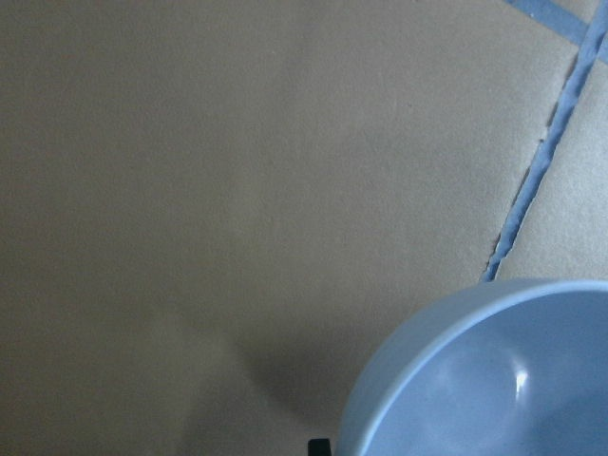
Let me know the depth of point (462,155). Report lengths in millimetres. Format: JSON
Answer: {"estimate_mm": 190}
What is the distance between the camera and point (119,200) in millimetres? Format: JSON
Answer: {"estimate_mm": 160}
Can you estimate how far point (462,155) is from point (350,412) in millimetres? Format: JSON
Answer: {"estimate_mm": 115}
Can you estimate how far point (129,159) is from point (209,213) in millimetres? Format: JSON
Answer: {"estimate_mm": 34}
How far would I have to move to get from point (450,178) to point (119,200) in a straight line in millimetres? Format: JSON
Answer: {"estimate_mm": 134}
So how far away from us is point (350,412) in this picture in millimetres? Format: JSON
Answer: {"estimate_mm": 157}
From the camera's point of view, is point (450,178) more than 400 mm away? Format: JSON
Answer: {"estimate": false}
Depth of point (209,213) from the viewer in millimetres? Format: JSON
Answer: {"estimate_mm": 169}
